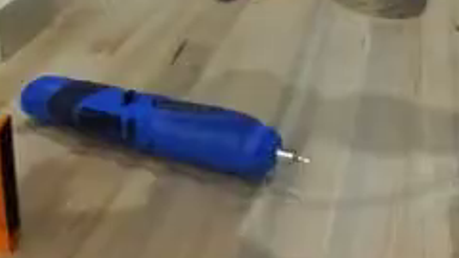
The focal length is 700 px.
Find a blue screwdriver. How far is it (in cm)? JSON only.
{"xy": [207, 136], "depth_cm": 48.7}
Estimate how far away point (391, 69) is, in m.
0.676
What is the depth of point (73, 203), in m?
0.474
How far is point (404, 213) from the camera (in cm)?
48.0
